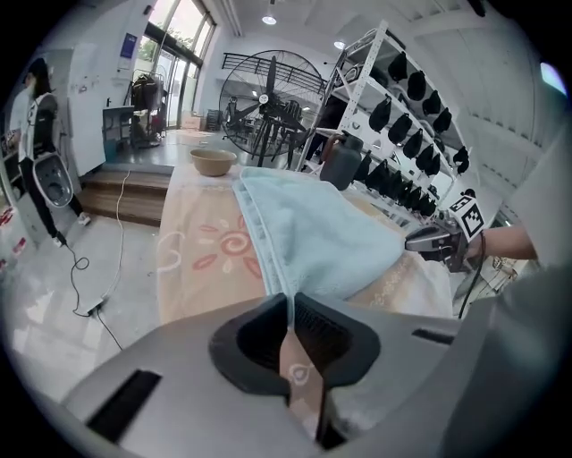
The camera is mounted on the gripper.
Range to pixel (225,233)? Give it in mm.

roughly 180mm

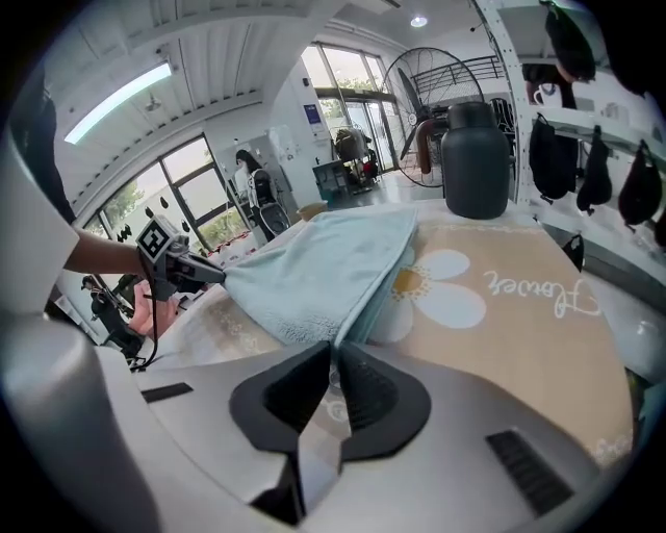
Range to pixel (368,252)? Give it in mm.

roughly 209mm

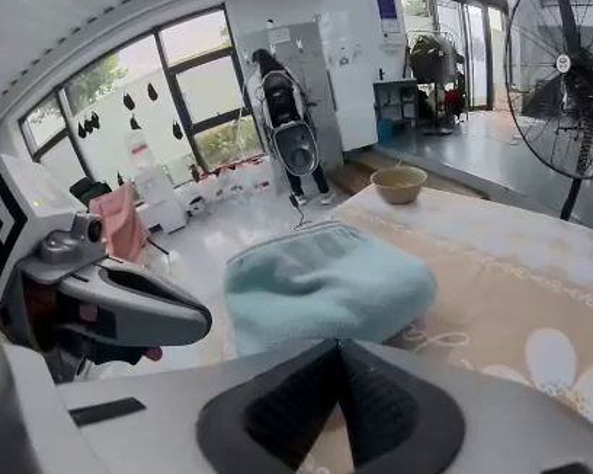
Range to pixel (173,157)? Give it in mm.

roughly 2937mm

